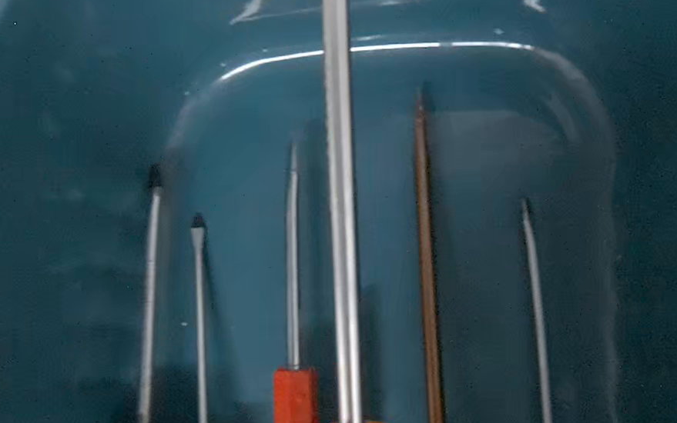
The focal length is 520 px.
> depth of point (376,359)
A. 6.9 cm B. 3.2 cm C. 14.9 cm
C
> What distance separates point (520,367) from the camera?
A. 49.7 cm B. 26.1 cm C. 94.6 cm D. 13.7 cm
D
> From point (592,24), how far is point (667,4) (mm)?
27 mm
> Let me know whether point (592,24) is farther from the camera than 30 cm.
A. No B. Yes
A
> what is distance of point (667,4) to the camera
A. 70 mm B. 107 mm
B
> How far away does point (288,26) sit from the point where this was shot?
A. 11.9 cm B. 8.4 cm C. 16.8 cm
C
